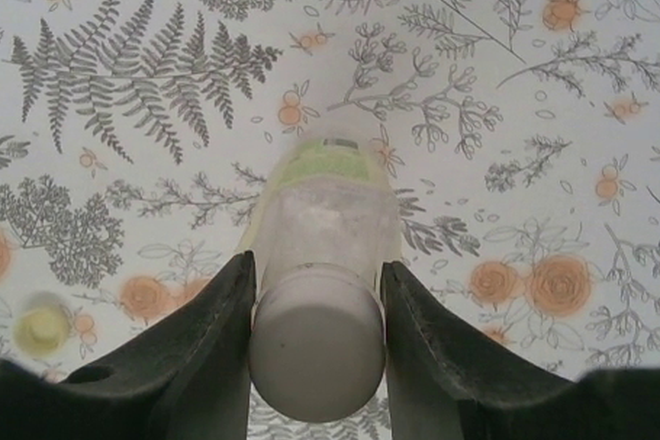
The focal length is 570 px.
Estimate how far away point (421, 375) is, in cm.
8.6
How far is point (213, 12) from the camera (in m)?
0.330
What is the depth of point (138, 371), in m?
0.074
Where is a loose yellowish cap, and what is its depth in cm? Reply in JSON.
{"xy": [44, 326], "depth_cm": 35.6}
